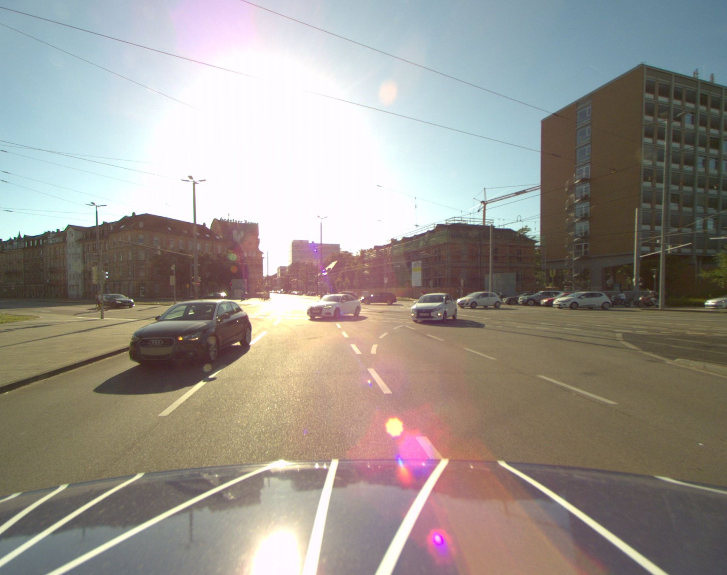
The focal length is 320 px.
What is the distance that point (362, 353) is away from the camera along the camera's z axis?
8.74m

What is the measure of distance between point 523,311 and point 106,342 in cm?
2507

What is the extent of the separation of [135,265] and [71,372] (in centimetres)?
7503

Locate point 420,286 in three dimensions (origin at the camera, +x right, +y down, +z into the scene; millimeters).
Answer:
(9939, -11, 58981)

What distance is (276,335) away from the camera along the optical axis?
12.4m

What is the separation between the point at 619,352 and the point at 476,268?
53.4m

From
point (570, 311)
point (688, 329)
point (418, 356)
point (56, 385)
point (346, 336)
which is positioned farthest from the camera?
point (570, 311)

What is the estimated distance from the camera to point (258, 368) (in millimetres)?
6970

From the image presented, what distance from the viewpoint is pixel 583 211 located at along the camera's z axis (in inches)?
2623

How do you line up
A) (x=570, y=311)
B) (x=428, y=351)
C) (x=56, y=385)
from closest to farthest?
(x=56, y=385), (x=428, y=351), (x=570, y=311)

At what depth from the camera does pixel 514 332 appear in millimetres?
13543

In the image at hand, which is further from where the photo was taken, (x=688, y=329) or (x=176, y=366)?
(x=688, y=329)

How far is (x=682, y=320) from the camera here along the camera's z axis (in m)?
18.6

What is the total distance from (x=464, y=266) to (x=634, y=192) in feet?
96.5

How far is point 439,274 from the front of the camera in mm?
61752

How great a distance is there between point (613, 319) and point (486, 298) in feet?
35.6

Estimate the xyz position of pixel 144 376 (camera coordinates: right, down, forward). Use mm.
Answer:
(-4591, 1845, 6320)

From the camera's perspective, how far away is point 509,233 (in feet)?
202

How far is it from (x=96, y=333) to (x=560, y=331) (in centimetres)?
1951

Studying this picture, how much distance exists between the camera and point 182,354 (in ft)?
20.3

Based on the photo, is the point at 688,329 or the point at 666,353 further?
the point at 688,329

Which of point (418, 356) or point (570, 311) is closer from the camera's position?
point (418, 356)

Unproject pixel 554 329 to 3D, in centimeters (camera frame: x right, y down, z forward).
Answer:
(815, 185, 1472)
